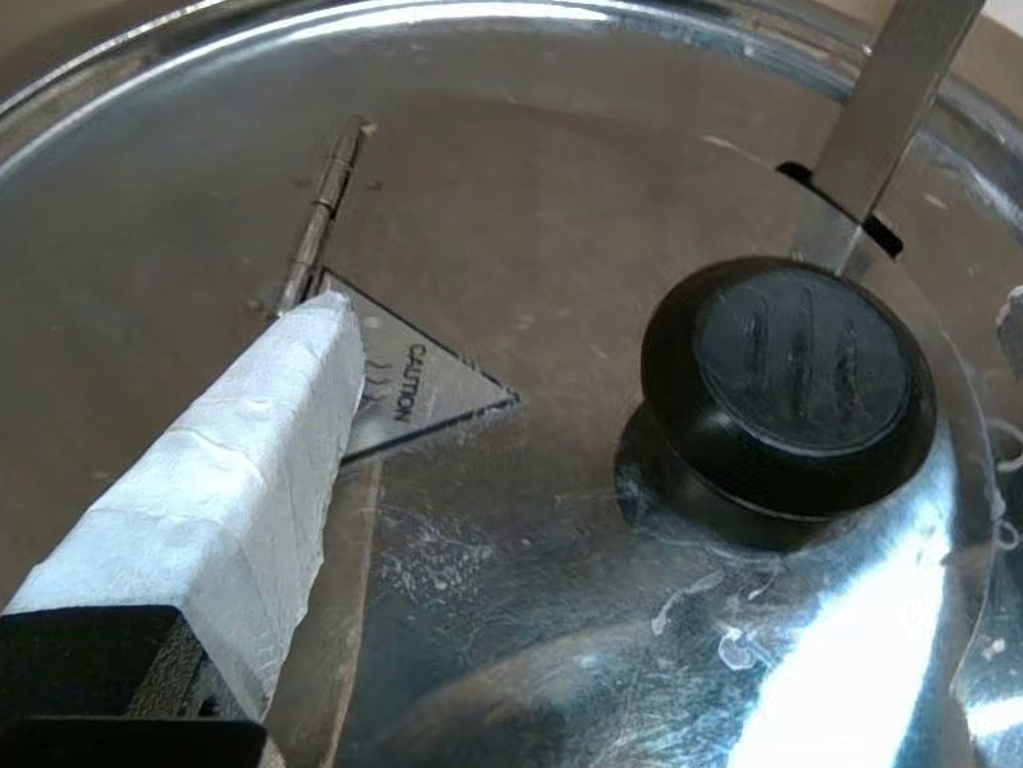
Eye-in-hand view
Question: Would the black knob be right of centre in a horizontally flipped copy of this image?
1: no 2: yes
Answer: 1

Question: To stop the black knob from being pushed sideways into the lid, which side of the black knob should a stopper go on, right or left, as the camera sees it?
1: right 2: left
Answer: 2

